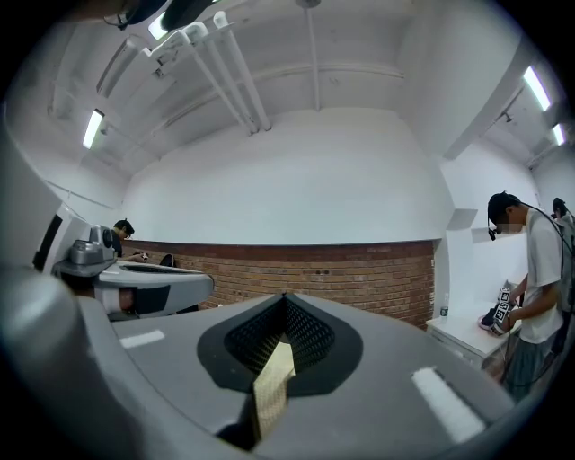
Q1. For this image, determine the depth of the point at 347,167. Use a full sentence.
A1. Measured from the camera, the point at 347,167 is 1.111 meters away.

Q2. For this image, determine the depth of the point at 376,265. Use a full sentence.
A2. Measured from the camera, the point at 376,265 is 1.012 meters away.

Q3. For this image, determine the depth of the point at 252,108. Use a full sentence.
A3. Measured from the camera, the point at 252,108 is 1.276 meters away.

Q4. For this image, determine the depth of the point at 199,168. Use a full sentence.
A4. Measured from the camera, the point at 199,168 is 1.517 meters away.

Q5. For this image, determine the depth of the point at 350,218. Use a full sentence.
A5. Measured from the camera, the point at 350,218 is 1.016 meters away.

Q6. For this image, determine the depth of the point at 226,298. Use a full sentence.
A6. Measured from the camera, the point at 226,298 is 1.211 meters away.

